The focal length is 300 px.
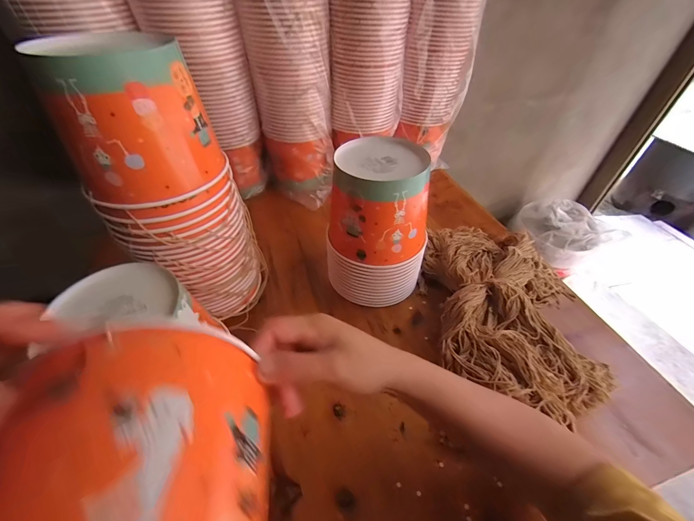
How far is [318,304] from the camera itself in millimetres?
516

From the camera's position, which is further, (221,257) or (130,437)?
(221,257)

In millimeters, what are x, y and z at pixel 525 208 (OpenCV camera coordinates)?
(734, -216, 1224)

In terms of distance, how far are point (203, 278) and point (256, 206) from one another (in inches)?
13.95

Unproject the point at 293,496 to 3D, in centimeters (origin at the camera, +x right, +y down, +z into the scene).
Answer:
(-6.0, 26.2, 33.1)

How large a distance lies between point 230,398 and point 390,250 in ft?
0.974

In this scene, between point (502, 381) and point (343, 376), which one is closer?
point (343, 376)

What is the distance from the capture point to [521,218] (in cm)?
116.7

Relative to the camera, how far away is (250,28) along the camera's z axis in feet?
1.722

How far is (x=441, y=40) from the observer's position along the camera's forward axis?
0.614 m

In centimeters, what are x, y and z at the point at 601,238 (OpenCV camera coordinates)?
(90.6, -7.7, 105.9)

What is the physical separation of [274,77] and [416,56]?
1.021 feet

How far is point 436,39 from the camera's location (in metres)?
0.614

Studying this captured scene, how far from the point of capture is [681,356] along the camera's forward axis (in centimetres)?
115.9

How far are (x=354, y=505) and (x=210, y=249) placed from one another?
350 millimetres

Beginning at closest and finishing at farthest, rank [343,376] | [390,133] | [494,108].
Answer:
[343,376]
[390,133]
[494,108]

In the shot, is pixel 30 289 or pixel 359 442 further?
pixel 30 289

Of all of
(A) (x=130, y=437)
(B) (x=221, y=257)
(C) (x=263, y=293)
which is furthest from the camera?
(C) (x=263, y=293)

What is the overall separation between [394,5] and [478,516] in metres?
0.780

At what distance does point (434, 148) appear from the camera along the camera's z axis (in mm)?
768

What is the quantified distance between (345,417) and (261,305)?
0.746 ft

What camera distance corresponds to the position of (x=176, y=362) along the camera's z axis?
0.548ft

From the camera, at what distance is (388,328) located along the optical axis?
1.567 feet
